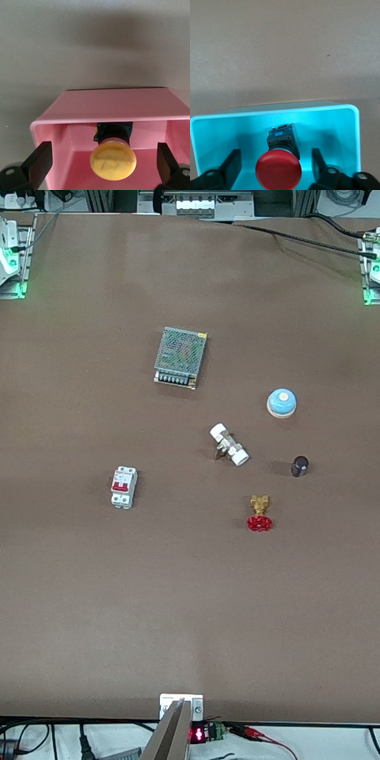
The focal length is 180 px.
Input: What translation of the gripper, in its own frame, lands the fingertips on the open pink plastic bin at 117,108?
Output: right by 1 centimeter, then up by 4 centimeters, then forward by 0 centimeters
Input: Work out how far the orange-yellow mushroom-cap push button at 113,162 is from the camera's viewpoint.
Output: ~14 centimeters
